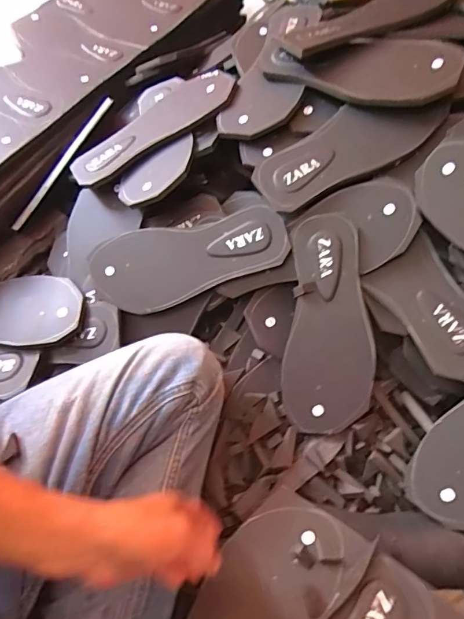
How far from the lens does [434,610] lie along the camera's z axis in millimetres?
394

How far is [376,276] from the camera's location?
51.7 cm

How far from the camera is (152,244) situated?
0.552 metres

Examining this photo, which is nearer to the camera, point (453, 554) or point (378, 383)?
point (453, 554)

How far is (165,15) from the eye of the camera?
0.757 m

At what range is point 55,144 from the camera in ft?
2.039

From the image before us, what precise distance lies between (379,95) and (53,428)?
50.7cm

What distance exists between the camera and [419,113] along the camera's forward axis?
0.496 meters

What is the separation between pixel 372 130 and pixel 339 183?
0.075m

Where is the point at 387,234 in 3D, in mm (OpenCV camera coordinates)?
(179, -87, 503)

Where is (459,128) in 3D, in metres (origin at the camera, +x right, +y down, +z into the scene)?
(0.257, -0.204, 0.484)

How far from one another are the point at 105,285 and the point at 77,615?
0.335 metres

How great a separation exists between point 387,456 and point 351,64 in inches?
18.36

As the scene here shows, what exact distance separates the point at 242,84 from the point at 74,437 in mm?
474

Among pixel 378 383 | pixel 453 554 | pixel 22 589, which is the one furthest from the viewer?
pixel 378 383

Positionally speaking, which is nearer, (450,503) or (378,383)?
(450,503)

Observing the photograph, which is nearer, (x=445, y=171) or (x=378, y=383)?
(x=445, y=171)

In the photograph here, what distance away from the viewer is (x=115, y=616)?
40.8 cm

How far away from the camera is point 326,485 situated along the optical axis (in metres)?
0.501

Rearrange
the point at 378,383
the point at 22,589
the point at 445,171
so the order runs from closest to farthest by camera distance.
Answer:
the point at 22,589 < the point at 445,171 < the point at 378,383

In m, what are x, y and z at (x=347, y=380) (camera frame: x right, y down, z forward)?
(0.129, 0.078, 0.501)

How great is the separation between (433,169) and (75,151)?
468 mm

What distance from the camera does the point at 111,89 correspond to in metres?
0.668
